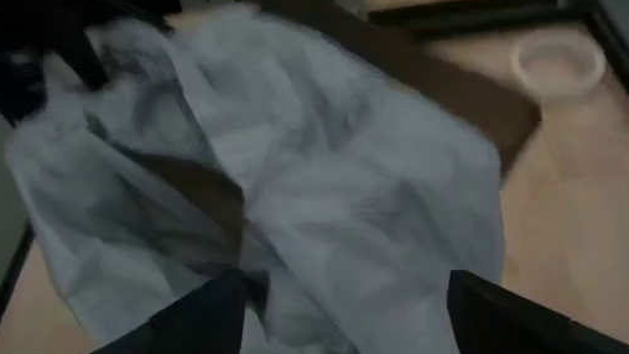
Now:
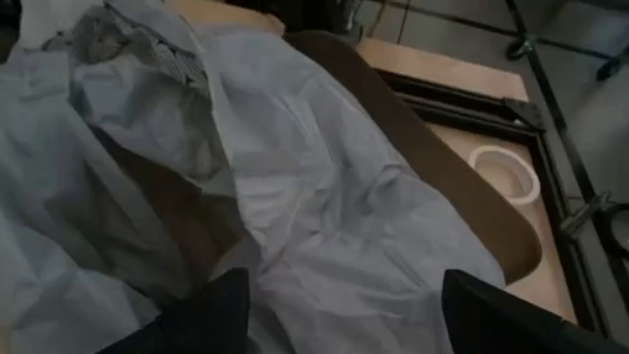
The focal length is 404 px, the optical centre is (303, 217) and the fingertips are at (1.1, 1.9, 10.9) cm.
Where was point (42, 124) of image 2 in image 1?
[70, 153]
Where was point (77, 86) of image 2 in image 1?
[92, 116]
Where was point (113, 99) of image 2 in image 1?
[122, 117]
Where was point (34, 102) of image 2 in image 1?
[61, 139]
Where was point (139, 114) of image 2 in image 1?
[146, 122]
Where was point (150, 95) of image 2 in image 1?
[152, 104]
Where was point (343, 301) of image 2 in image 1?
[319, 211]
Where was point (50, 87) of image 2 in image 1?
[71, 125]
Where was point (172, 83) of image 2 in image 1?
[166, 88]
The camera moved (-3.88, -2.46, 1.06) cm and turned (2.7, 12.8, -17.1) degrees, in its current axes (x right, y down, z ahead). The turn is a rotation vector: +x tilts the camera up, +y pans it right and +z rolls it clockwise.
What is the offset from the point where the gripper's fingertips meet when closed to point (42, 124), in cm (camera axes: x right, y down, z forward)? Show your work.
Same point in image 1: (70, 153)
Lens distortion: small
With the camera's turn undone = (70, 153) rotated by (-2.7, -12.8, 17.1) degrees = (-32, 73)
Parallax in x = -32 - 42 = -74 px
Pixels from centre = -32 - 303 = -335 px
Depth = (focal length * move right - pixels from centre * move ahead) / parallax = (404 * (-3.88) - (-335) * 1.06) / (-74) = (-1567.52 - (-355.1)) / (-74) = -1212.42 / (-74) = 16.4 cm
Right of the camera ~ -10.7 cm
Down from the camera ~ -3.9 cm
From the fingertips = (right, down, depth) - fingertips = (-10.7, -3.9, 16.4) - (1.1, 1.9, 10.9) = (-11.8, -5.8, 5.5) cm
Would closing now pinch that exact spot? no
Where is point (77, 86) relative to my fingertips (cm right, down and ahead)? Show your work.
Same point in image 1: (92, 116)
Lens distortion: small
With the camera's turn undone = (92, 116) rotated by (-2.7, -12.8, 17.1) degrees = (10, 43)
Parallax in x = 10 - 77 = -67 px
Pixels from centre = 10 - 303 = -293 px
Depth = (focal length * move right - pixels from centre * move ahead) / parallax = (404 * (-3.88) - (-293) * 1.06) / (-67) = (-1567.52 - (-310.58)) / (-67) = -1256.94 / (-67) = 18.8 cm
Right of the camera = (x - centre x) * depth / focal length = (77 - 303) * 18.8 / 404 = -10.5 cm
Down from the camera = (y - centre y) * depth / focal length = (86 - 217) * 18.8 / 404 = -6.1 cm
From the fingertips = (right, down, depth) - fingertips = (-10.5, -6.1, 18.8) - (1.1, 1.9, 10.9) = (-11.6, -8.0, 7.9) cm
Would closing now pinch that exact spot? no
